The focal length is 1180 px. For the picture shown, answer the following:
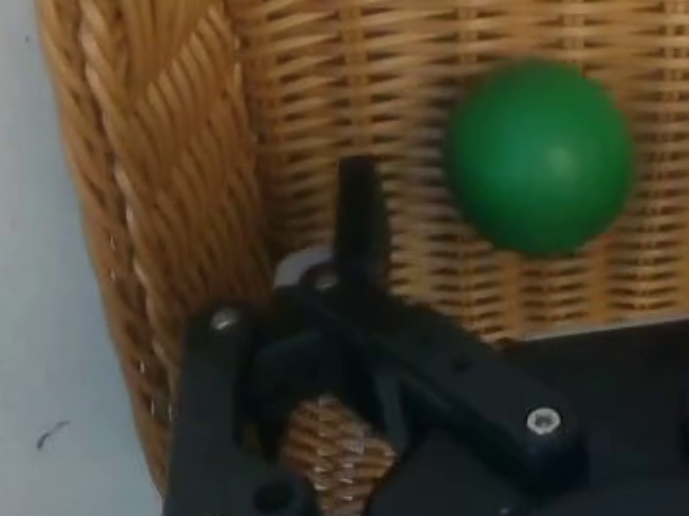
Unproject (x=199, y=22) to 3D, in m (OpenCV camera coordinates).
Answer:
(-0.031, -0.051, 0.264)

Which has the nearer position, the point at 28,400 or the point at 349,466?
the point at 349,466

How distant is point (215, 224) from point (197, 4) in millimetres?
51

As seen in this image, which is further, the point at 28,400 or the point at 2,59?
the point at 28,400

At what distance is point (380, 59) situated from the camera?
0.929ft

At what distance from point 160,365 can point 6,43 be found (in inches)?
3.52

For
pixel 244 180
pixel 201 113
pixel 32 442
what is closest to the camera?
pixel 201 113

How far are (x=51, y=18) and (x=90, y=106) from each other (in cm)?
1.8

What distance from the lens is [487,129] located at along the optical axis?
26.7cm

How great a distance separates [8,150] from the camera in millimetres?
312

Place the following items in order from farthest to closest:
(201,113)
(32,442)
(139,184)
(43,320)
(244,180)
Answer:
(32,442) > (43,320) > (244,180) > (201,113) > (139,184)

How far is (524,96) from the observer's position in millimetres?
266

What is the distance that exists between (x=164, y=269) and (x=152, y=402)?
33 mm

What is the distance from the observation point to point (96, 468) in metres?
0.375

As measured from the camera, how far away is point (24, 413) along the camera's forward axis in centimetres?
36.2

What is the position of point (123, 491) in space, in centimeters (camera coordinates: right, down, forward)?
(-7.0, 7.4, 38.0)

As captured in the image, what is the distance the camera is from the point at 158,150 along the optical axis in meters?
0.251

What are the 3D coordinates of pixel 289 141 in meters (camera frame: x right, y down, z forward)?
(-0.014, -0.029, 0.295)

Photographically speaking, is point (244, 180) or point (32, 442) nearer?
point (244, 180)

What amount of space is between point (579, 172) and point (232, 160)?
0.270ft

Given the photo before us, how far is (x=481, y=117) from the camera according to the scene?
10.58 inches

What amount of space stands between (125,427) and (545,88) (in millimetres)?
173

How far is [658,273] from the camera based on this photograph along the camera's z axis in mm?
318
